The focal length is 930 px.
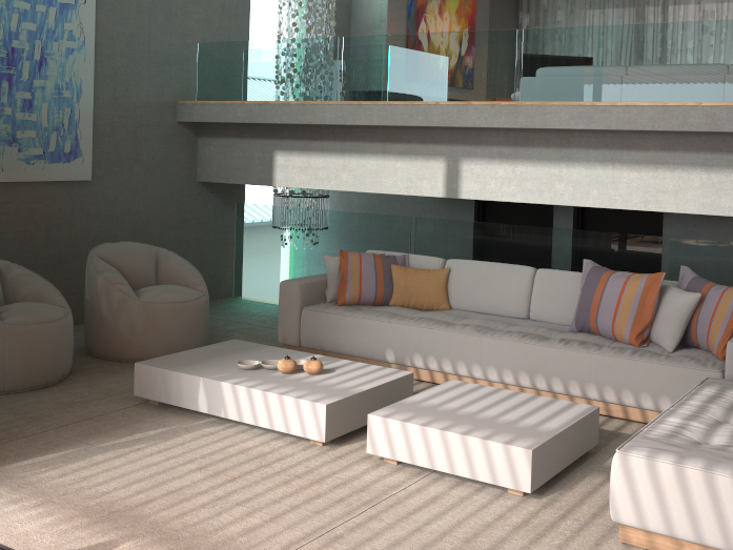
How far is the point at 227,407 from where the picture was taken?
17.6 feet

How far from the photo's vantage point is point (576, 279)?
21.6 feet

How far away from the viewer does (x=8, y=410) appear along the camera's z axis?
558 cm

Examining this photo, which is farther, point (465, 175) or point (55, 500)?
point (465, 175)

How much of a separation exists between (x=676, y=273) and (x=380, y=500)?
3700mm

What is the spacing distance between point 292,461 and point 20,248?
3.75 m

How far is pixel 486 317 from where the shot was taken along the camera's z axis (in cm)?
683

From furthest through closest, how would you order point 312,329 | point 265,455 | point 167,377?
point 312,329 > point 167,377 > point 265,455

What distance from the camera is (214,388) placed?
213 inches

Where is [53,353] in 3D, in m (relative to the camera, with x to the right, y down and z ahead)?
(-2.00, 0.50, 6.07)

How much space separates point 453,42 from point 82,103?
3162 millimetres

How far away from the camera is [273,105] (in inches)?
318

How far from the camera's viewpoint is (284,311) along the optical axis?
7.04m

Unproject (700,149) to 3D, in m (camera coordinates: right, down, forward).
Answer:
(2.33, -0.87, 6.39)

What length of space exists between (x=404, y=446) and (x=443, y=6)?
8149mm

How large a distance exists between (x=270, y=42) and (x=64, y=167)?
2.12 meters

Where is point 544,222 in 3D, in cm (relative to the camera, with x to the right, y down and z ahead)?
(173, -51, 902)

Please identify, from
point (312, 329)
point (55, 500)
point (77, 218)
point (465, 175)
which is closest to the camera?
point (55, 500)

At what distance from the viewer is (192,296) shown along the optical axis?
7.04 metres

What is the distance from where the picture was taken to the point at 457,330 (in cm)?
626

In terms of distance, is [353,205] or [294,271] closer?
[294,271]

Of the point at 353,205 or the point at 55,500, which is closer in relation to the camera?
the point at 55,500

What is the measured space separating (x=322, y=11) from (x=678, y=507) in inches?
284
